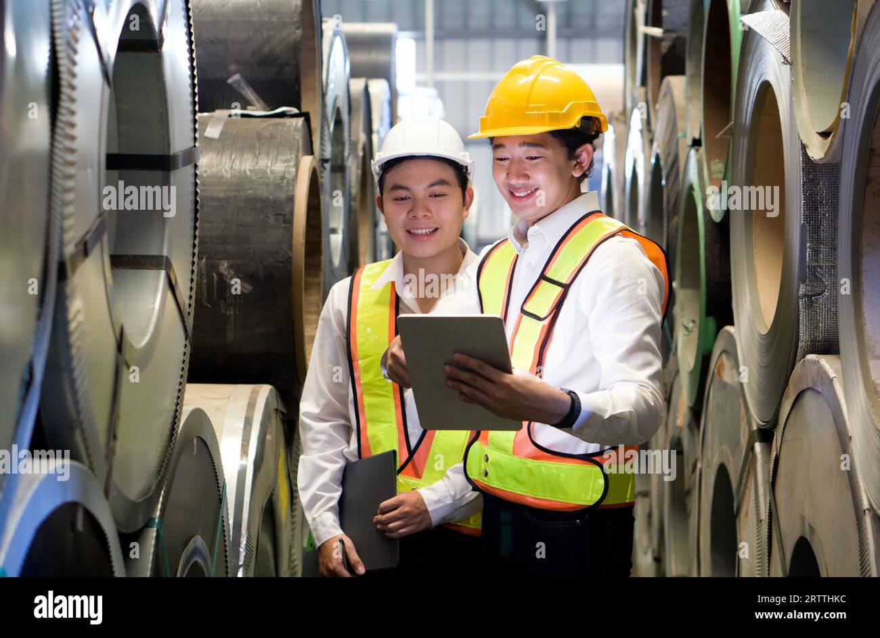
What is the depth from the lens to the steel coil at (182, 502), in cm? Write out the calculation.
Edges: (188, 409), (187, 576)
Real span parallel to the image plane ≈ 36.6 cm
Span in pixels = sqrt((188 - 187)^2 + (576 - 409)^2) = 167 px
Focal length ≈ 950 px
Depth = focal length * real span / span in pixels = 950 * 36.6 / 167 = 208.2 cm
